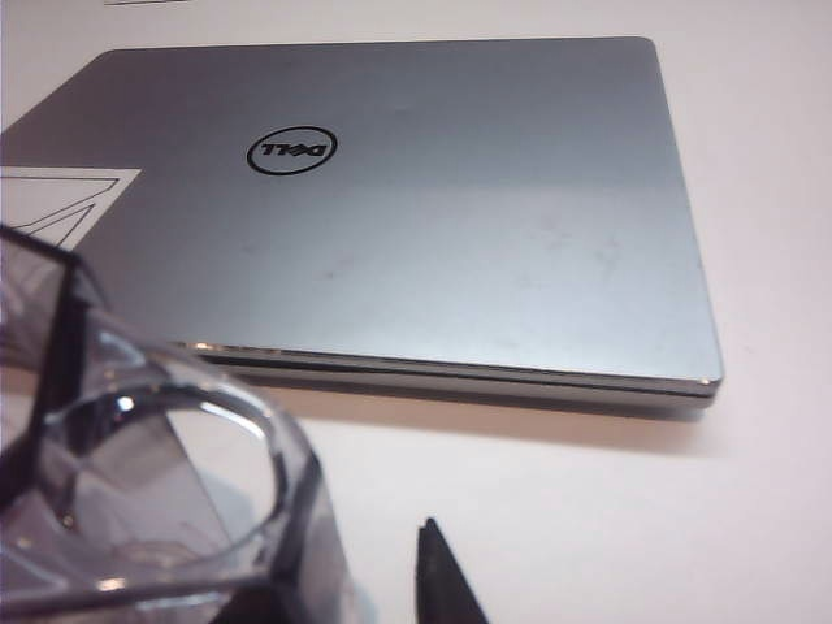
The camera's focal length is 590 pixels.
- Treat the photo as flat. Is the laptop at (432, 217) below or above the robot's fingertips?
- above
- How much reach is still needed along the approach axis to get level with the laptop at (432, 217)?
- 14.4 centimeters
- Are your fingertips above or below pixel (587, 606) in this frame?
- above
